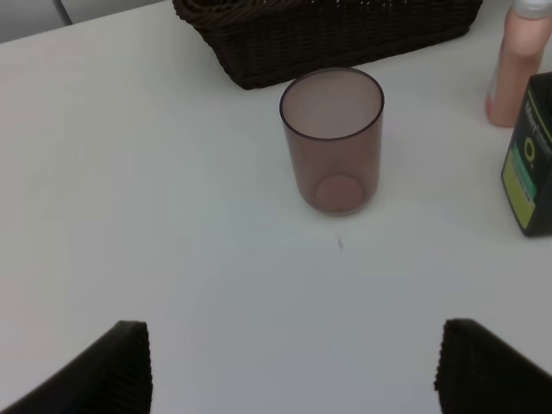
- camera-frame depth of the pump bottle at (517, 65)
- Roughly 15.1 inches from the viewpoint.
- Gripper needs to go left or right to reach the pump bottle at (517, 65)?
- Should be right.
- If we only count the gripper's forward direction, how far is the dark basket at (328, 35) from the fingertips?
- 14.8 inches or so.
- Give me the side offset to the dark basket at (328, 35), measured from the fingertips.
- 1.6 inches to the right to line up with the dark basket at (328, 35).
